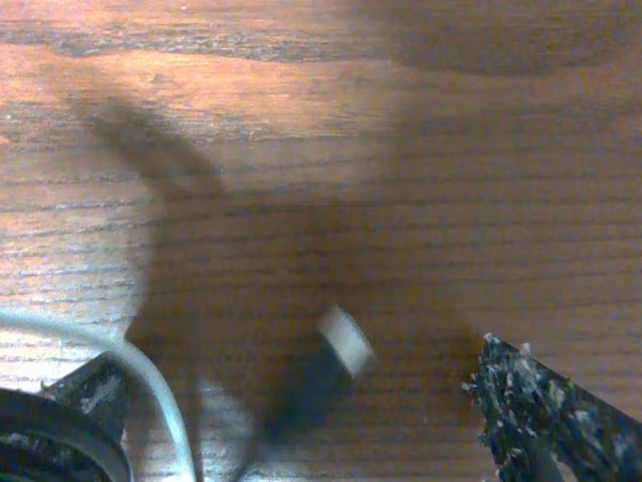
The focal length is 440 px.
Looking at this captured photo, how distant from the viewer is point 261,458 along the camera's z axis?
3.84 inches

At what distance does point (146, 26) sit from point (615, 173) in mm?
111

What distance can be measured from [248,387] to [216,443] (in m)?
0.015

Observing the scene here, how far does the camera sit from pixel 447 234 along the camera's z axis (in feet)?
0.327

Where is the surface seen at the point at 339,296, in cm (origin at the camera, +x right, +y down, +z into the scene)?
(0.4, 1.2, 9.8)

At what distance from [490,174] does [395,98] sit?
1.08 inches

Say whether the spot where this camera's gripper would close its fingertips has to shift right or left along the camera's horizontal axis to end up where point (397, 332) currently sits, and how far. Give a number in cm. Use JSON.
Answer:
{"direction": "right", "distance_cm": 2.4}

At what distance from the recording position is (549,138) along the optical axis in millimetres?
101

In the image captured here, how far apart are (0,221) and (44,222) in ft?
0.034

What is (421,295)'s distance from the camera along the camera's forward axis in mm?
99

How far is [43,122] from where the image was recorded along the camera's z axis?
3.71 inches

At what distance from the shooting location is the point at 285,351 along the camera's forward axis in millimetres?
98

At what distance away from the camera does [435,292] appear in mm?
99

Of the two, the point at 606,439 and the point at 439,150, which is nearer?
the point at 606,439

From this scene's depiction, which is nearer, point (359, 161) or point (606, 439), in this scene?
point (606, 439)

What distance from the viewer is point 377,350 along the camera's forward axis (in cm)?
9.9

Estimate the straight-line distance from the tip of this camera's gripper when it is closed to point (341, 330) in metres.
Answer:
0.019

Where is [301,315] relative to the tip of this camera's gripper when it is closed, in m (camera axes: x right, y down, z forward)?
(0.002, -0.018, 0.003)

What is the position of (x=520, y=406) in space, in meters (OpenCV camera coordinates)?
(0.035, 0.029, 0.078)

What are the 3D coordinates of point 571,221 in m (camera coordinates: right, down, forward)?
(0.056, -0.004, 0.101)

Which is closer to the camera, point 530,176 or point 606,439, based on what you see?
point 606,439

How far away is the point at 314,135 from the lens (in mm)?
98

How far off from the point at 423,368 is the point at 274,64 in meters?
0.076

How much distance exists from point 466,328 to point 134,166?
8.3 cm
